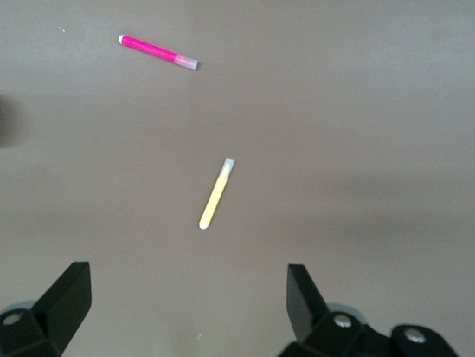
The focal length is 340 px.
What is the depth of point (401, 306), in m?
0.589
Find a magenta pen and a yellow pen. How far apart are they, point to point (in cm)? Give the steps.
Magenta pen: pixel (159, 52), depth ~ 54.5 cm
Yellow pen: pixel (217, 193), depth ~ 57.8 cm
Difference across the image ~ 25.2 cm
Depth difference = 57.8 - 54.5 = 3.3 cm
Total distance = sqrt(difference across the image**2 + depth difference**2) = sqrt(25.2**2 + 3.3**2) = 25.4 cm
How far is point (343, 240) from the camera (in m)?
0.579
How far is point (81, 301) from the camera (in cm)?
14.2
